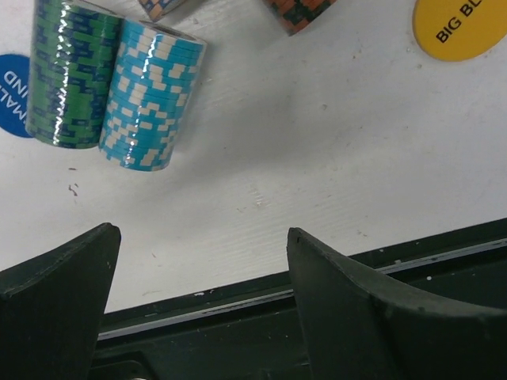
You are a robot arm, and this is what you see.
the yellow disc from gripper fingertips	16.4cm
